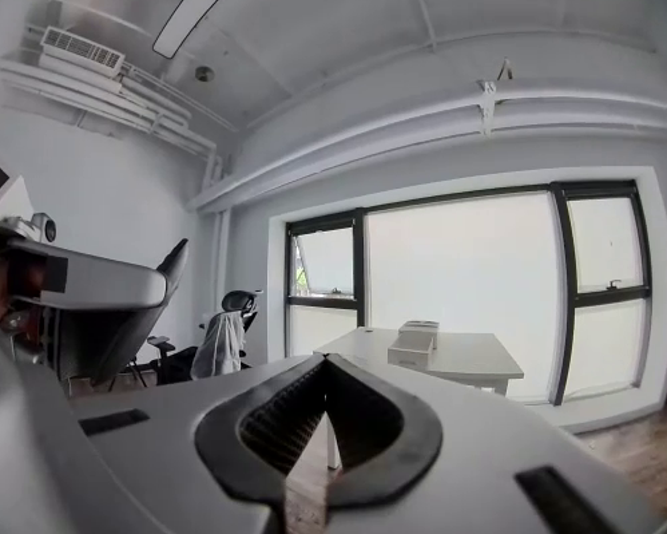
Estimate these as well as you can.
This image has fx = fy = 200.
(1) What's the length of the vector from the point at (x=488, y=194) to the white table at (x=484, y=351) (centimeters)? Round it. Reply in plain English.
Solution: distance from the point at (x=488, y=194) to the white table at (x=484, y=351) is roughly 118 cm
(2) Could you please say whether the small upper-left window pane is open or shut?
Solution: The upper-left window pane is tilted open.
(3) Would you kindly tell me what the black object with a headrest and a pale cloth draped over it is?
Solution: An office chair
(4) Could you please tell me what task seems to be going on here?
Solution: No clear task is under way; the gripper is just facing into a room without visibly handling anything.
